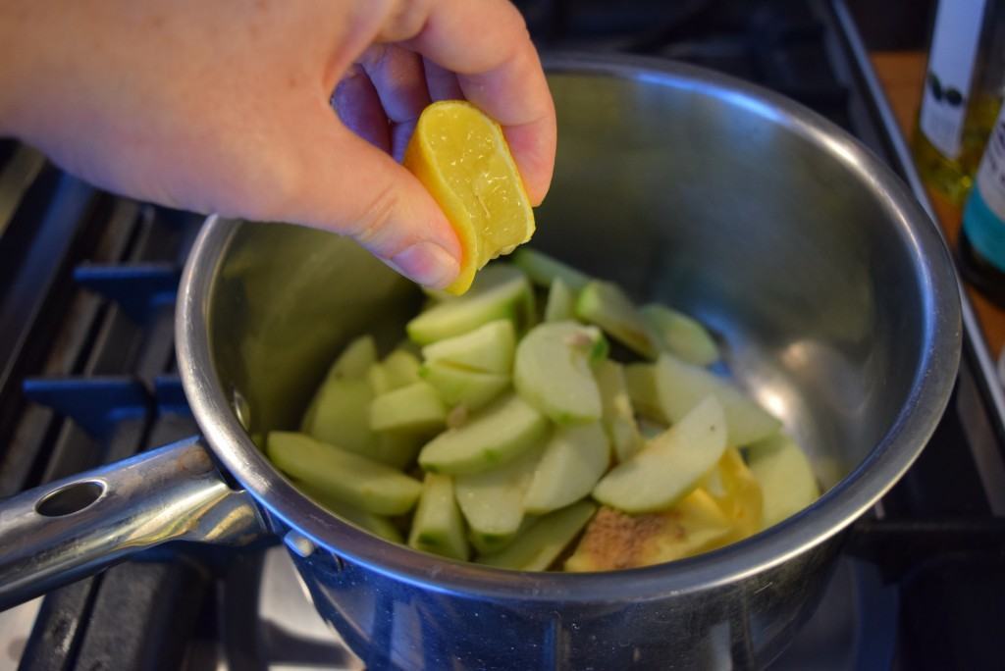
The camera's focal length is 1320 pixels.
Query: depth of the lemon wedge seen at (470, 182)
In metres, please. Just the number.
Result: 0.376
